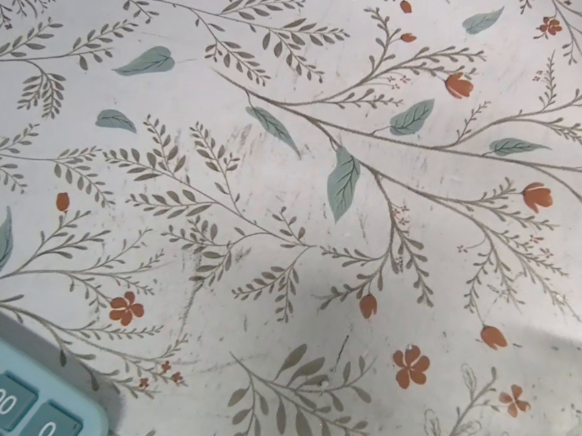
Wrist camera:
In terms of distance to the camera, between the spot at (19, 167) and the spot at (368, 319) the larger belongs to the spot at (19, 167).
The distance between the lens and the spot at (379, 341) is 7 in.
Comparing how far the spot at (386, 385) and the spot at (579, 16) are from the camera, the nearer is the spot at (386, 385).
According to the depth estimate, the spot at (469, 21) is 10 in from the camera.
